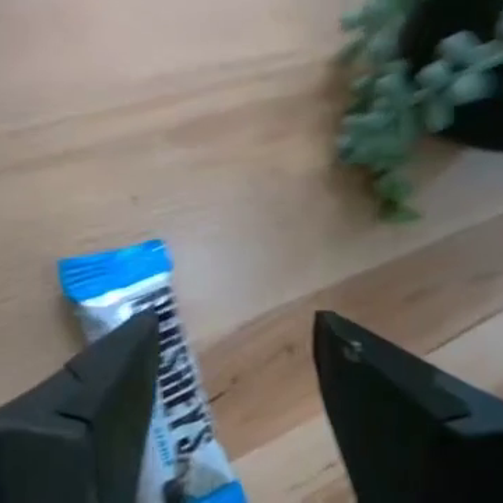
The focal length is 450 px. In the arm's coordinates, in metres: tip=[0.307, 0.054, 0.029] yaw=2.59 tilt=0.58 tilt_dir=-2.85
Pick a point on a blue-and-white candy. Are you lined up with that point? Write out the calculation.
Blue-and-white candy: pixel (116, 277)
Where the gripper would land: (180, 322)
Error right in the picture ~ -0.024 m
Error up in the picture ~ 0.014 m
Picture right, in the arm's axes = (cos(yaw), sin(yaw)) = (cos(2.59), sin(2.59)) = (-0.852, 0.524)
Picture up, in the arm's axes = (-sin(yaw), cos(yaw)) = (-0.524, -0.852)
Move = error right * picture right + error up * picture up = -0.024 * (-0.852, 0.524) + 0.014 * (-0.524, -0.852) = (0.013, -0.025) m
Goal = tip + move = (0.307, 0.054) + (0.013, -0.025) = (0.320, 0.029) m
Distance to move = sqrt(0.013**2 + (-0.025)**2) = 0.028 m
Lined up (within 0.02 m)? 0.028 >= 0.02, so no
